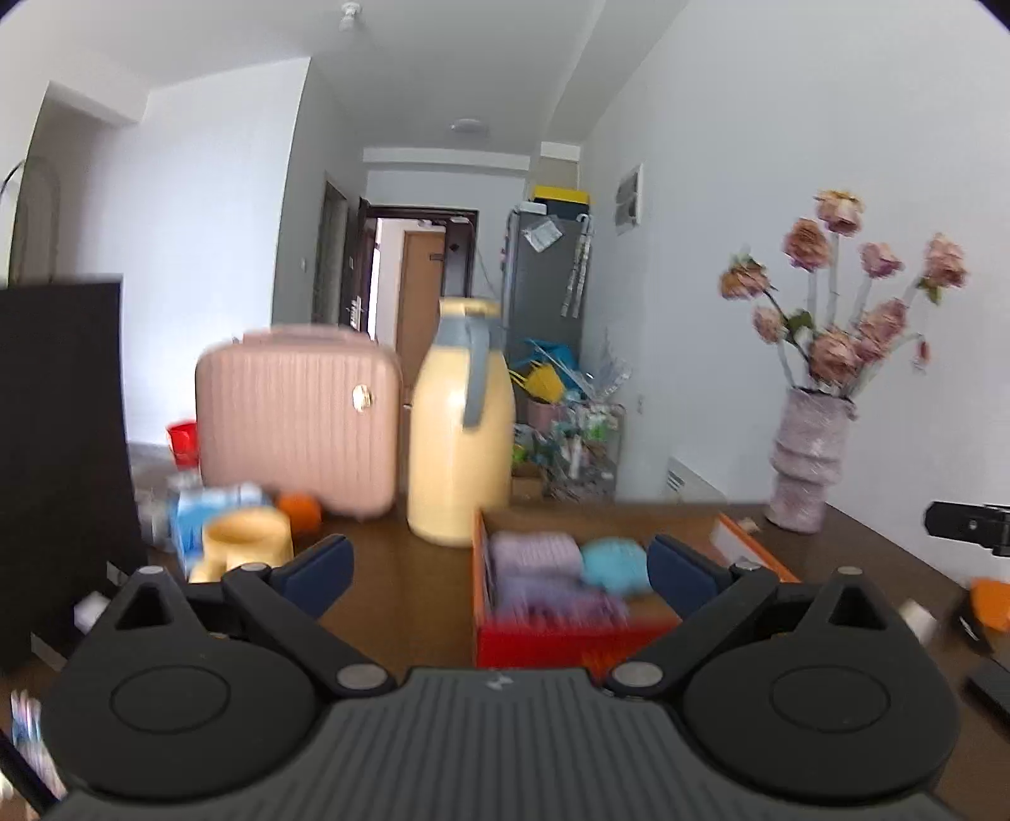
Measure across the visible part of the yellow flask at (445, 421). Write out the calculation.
Real span ≈ 13.5 cm
Endpoints: (409, 419), (514, 426)
Apparent span = √((514 − 409)² + (426 − 419)²) = 105 px
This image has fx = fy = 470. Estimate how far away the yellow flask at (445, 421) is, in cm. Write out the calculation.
Distance from the camera = focal length × real span / apparent span = 470 × 13.5 / 105 = 60.4 cm
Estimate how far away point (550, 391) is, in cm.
278.7
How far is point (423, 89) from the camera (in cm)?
275.5
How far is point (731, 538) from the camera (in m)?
0.539
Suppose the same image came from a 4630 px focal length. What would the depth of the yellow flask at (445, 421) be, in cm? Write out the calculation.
Distance from the camera = focal length × real span / apparent span = 4630 × 13.5 / 105 = 595.3 cm
